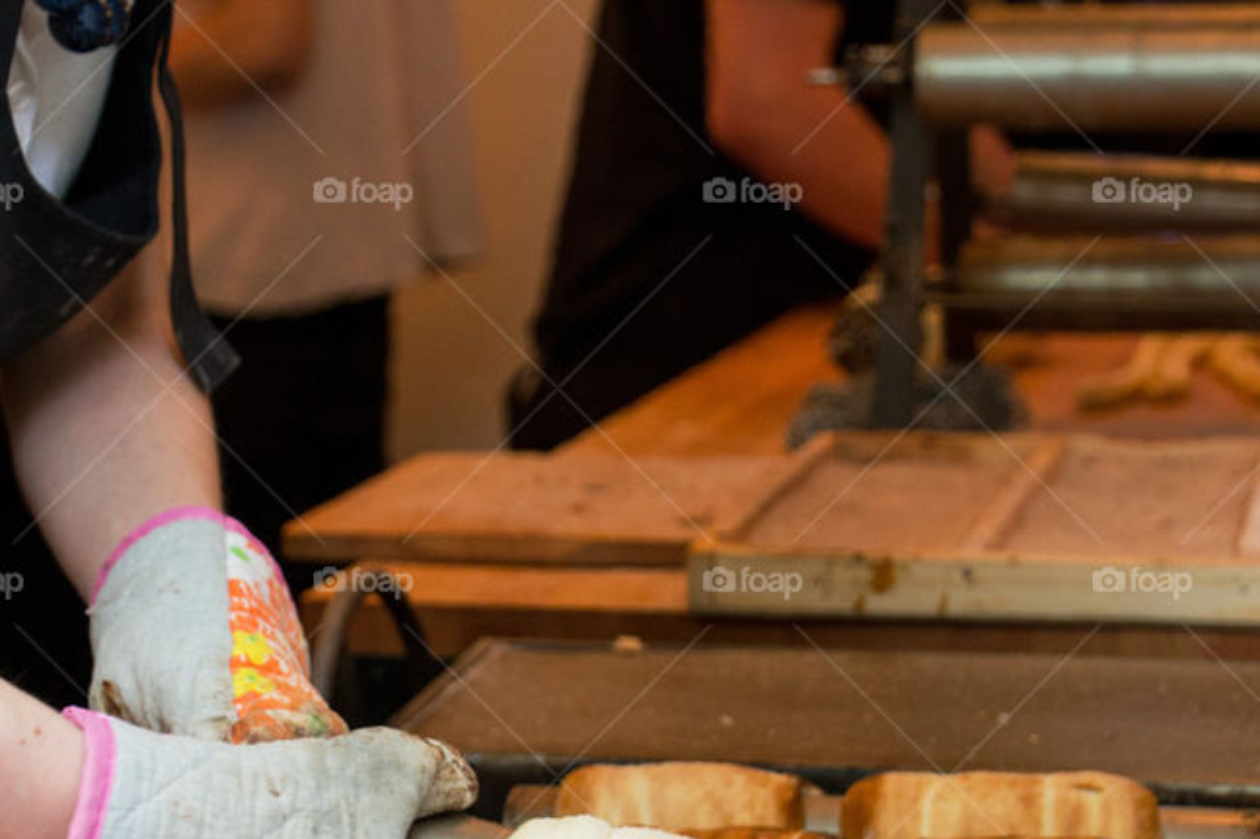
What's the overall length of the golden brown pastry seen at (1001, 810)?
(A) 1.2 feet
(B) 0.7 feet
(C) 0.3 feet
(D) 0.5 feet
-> D
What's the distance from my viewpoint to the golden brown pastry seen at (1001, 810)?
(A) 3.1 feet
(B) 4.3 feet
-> B
